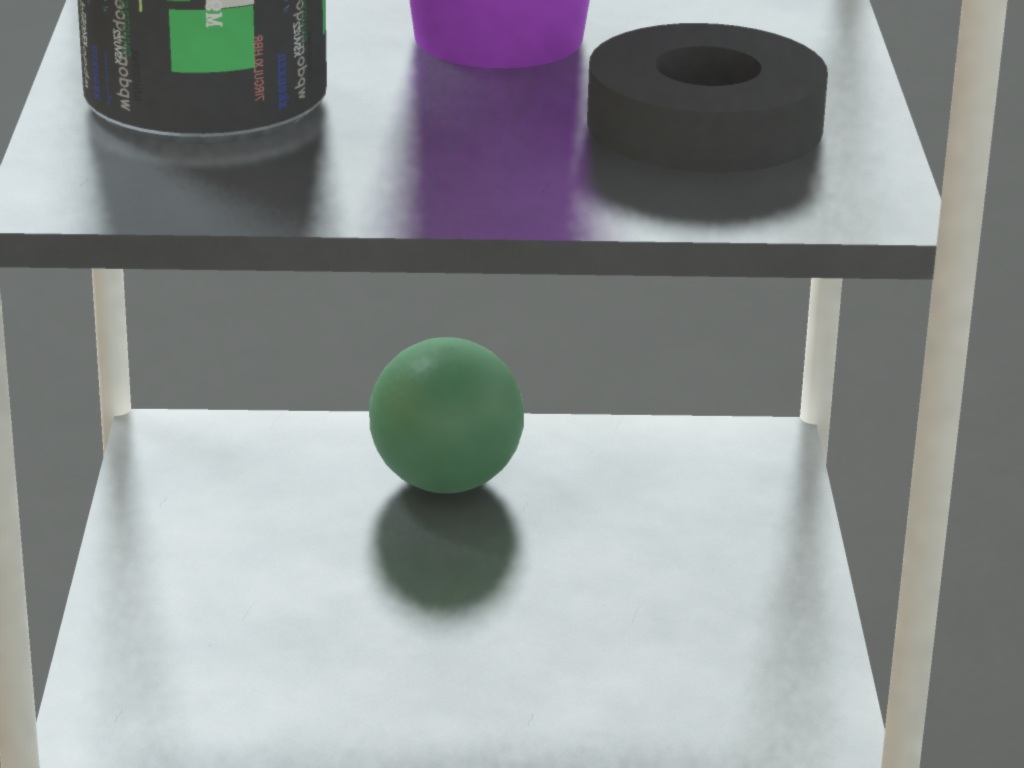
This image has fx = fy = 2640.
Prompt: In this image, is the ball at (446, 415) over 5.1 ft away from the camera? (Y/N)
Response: N

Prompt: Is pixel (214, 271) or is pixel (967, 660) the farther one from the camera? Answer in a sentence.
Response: It would be pixel (214, 271).

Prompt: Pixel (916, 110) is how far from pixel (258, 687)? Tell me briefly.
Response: Roughly 3.5 ft in a straight line.

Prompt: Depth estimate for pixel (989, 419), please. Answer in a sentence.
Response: I'd say 4.7 ft.

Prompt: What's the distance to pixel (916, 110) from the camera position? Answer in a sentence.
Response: Pixel (916, 110) sits about 5.9 ft away.

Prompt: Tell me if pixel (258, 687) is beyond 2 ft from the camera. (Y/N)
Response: Y

